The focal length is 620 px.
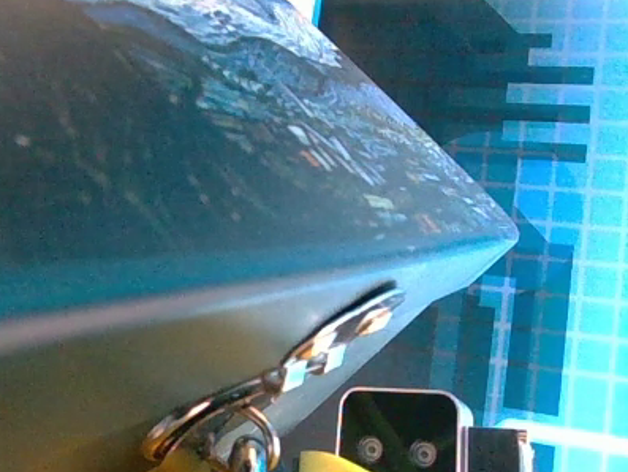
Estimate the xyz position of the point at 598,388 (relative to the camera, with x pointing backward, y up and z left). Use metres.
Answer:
(-0.631, -0.152, -0.280)

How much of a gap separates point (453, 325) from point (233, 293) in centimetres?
63.7

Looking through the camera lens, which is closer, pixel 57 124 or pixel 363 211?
pixel 57 124

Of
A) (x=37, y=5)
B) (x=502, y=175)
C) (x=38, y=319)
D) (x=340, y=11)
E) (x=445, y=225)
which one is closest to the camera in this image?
(x=38, y=319)

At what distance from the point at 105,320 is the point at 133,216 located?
0.011m

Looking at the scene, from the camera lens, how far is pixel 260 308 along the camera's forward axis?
66 millimetres

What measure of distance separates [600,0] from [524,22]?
0.259 ft

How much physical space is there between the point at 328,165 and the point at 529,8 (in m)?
0.713

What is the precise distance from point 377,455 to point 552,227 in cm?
52.2

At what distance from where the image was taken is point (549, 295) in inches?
25.95

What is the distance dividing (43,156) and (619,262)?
0.688 metres

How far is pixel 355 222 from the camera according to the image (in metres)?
0.091

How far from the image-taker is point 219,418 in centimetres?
8.3

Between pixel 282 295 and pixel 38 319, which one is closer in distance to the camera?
pixel 38 319

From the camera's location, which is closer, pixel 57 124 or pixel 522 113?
pixel 57 124

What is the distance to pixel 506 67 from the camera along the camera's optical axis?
718 mm

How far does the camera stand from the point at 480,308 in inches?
26.36

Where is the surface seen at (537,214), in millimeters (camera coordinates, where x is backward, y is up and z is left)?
(-679, 22, -233)

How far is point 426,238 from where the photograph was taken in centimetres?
10.9

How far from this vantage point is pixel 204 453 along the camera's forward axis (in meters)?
0.081

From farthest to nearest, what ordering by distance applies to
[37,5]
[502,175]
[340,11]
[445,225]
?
[340,11] > [502,175] > [445,225] > [37,5]

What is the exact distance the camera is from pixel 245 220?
0.223ft

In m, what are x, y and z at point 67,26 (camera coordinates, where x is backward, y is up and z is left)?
(-0.068, 0.024, 0.028)
